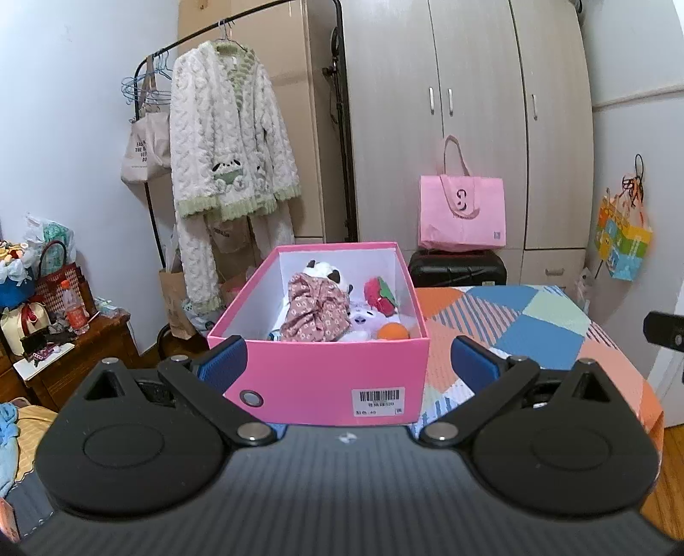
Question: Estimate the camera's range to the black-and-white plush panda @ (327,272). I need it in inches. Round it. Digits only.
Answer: 18

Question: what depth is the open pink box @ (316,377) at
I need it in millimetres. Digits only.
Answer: 269

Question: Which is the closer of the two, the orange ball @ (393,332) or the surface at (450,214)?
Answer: orange ball @ (393,332)

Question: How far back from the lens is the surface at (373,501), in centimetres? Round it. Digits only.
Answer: 4

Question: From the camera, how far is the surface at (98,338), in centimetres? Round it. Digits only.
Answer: 73

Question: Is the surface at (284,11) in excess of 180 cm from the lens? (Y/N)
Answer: N

